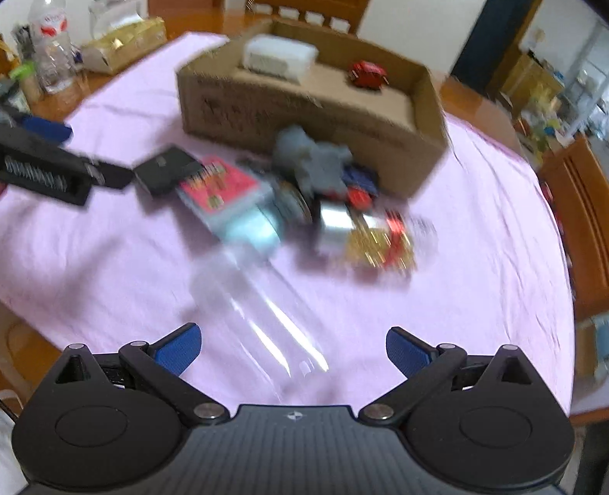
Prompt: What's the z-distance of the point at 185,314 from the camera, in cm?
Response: Approx. 18.5 cm.

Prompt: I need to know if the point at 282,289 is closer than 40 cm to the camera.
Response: Yes.

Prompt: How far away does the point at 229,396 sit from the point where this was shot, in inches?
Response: Approx. 6.5 in.

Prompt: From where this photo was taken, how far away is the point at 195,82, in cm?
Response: Approx. 21.2 cm.

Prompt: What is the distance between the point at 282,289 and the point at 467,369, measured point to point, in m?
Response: Approx. 0.151 m.

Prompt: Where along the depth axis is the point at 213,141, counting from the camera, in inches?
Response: Approx. 10.7 in.

